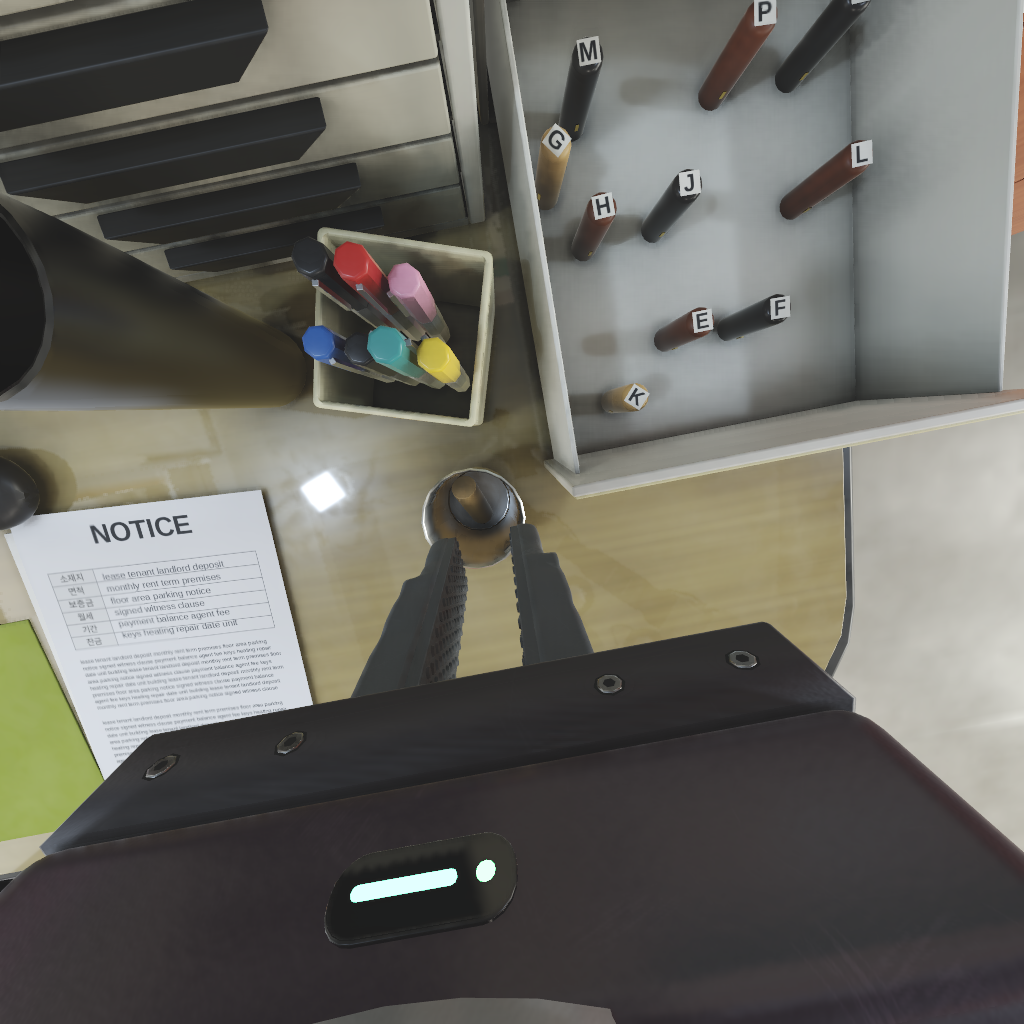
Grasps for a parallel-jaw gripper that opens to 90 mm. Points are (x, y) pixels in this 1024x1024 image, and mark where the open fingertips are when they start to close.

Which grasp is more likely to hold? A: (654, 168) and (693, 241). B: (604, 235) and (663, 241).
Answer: A

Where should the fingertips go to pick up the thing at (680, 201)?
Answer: [[645, 188], [689, 231]]

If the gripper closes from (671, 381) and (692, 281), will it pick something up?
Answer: Yes

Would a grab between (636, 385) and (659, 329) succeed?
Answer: No

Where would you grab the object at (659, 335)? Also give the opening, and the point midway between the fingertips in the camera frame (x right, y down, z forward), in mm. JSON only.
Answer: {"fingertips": [[670, 303], [690, 359]], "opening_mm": 39, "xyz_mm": [116, -124, 290]}

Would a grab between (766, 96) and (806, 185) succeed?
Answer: No

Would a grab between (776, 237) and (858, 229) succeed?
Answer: No

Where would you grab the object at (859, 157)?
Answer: [[806, 155], [834, 213]]

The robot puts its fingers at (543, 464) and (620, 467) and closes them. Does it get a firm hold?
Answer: No

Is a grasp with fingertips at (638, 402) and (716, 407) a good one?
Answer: No

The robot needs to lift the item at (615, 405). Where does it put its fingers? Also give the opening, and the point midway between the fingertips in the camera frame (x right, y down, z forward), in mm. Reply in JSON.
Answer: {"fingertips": [[608, 379], [634, 418]], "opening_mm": 33, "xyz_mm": [78, -80, 298]}

